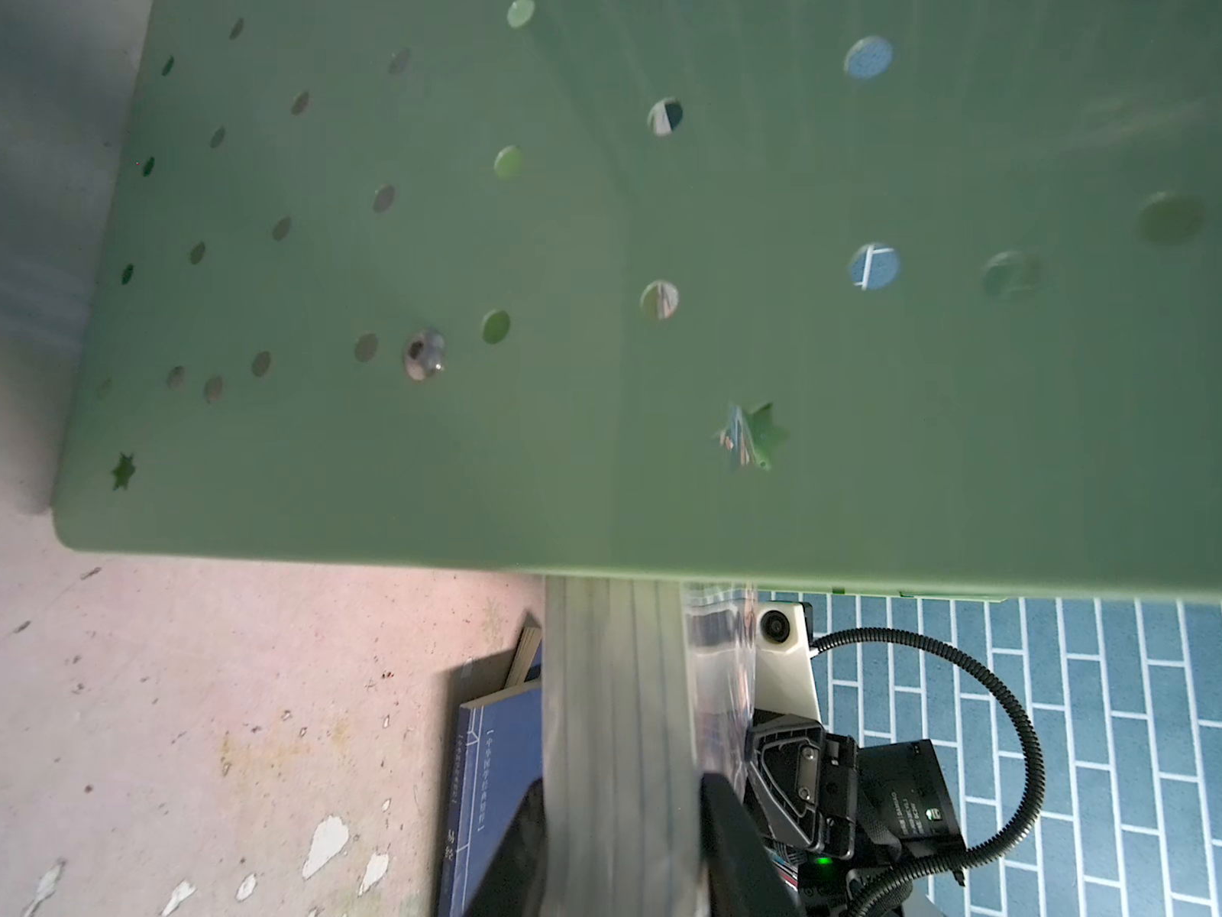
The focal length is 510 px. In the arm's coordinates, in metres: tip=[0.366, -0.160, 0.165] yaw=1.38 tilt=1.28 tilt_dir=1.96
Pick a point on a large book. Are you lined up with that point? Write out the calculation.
Large book: pixel (499, 724)
Where the gripper would land, going straight down: (103, 716)
Gap right in the image: about 0.162 m
Gap up in the image: about -0.046 m
Image right, in the arm's axes = (cos(yaw), sin(yaw)) = (cos(1.38), sin(1.38)) = (0.190, 0.982)
Image up, in the arm's axes = (-sin(yaw), cos(yaw)) = (-0.982, 0.190)
Move = gap right * image right + gap up * image up = 0.162 * (0.190, 0.982) + (-0.046) * (-0.982, 0.190) = (0.076, 0.150) m
New position = tip + move = (0.366, -0.160) + (0.076, 0.150) = (0.442, -0.010) m
Length of the move = sqrt(0.076^2 + 0.150^2) = 0.168 m
Lined up (within 0.02 m)? 0.168 >= 0.02, so no
